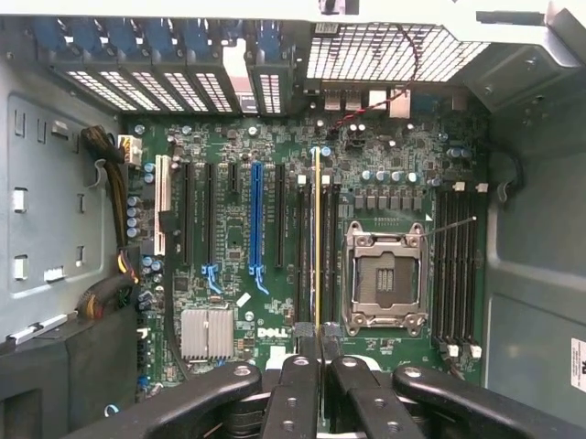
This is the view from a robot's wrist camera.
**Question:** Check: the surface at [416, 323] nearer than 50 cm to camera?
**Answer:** yes

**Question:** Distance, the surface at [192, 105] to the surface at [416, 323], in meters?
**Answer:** 0.268 m

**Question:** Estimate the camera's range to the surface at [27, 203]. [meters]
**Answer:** 0.207 m

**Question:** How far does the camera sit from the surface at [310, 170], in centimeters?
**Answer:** 32.0 cm

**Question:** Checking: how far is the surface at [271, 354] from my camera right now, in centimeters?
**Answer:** 32.4 cm

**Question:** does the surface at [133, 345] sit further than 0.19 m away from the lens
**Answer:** yes

